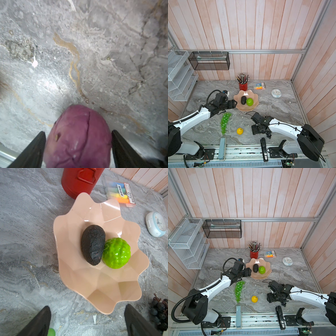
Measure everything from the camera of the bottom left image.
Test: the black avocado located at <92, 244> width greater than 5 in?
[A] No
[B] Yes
A
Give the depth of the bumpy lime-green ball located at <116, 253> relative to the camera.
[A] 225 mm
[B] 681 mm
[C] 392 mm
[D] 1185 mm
A
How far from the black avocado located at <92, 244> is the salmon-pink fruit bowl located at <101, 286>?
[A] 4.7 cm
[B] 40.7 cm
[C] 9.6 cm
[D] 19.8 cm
C
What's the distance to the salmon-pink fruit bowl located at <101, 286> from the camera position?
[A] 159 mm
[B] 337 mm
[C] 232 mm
C
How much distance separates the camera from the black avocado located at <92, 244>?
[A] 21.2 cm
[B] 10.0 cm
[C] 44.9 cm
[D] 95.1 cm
A
